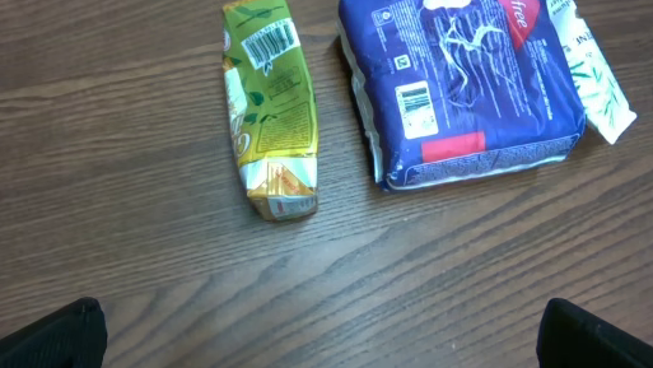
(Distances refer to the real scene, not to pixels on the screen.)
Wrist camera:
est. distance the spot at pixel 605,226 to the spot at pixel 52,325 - 324 millimeters
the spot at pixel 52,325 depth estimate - 75 millimeters
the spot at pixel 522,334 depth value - 266 millimeters
